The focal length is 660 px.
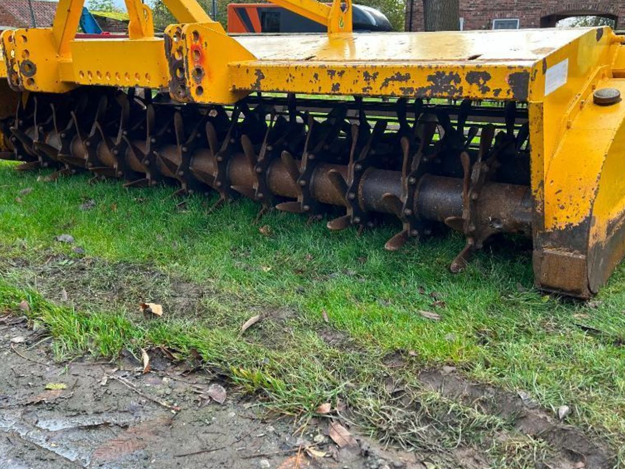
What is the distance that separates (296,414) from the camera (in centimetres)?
214

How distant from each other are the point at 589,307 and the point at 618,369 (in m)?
0.47

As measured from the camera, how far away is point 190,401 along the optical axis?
224cm

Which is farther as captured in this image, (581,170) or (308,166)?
(308,166)

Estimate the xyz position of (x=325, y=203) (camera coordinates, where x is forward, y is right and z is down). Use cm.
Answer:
(370, 7, -17)

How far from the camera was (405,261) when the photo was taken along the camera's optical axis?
3.26 meters

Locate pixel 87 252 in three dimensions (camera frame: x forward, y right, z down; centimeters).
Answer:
(354, -124, 10)

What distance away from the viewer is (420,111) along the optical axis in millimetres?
3526

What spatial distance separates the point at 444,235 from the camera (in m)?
3.45

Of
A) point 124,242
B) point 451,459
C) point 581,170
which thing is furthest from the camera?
point 124,242

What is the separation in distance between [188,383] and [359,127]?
170 cm

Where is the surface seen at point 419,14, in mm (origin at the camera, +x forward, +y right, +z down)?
(22680, 3648, -7502)

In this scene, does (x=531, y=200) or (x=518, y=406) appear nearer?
(x=518, y=406)

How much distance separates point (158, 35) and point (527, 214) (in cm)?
284

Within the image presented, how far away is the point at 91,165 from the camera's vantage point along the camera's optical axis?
4575mm

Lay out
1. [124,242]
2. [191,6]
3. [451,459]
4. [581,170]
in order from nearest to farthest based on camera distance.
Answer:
[451,459] < [581,170] < [191,6] < [124,242]

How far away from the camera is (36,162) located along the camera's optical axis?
204 inches

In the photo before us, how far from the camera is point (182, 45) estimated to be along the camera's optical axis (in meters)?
2.84

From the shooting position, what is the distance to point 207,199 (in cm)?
421

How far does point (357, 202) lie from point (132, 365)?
1.48 meters

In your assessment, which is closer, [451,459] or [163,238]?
[451,459]

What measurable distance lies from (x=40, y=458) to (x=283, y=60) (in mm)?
1872

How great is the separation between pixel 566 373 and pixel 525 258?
0.99 m
